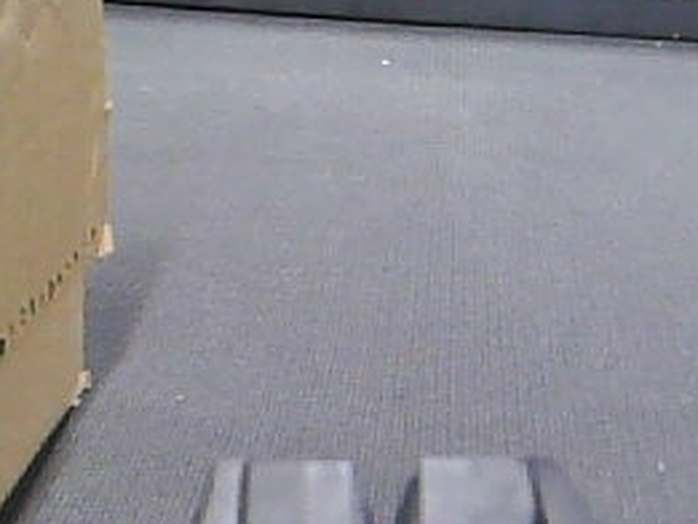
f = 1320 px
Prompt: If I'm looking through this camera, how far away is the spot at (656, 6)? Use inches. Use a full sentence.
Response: Along the camera's viewing axis, the spot at (656, 6) is 40.8 in out.

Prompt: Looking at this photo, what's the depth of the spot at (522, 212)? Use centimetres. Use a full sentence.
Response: The z-distance from the camera to the spot at (522, 212) is 63.3 cm.

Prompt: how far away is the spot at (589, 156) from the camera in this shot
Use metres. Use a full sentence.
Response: From where the picture was taken, the spot at (589, 156) is about 0.716 m away.

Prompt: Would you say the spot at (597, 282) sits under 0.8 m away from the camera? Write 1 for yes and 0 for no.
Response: 1

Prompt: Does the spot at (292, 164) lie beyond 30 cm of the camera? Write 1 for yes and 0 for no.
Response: 1

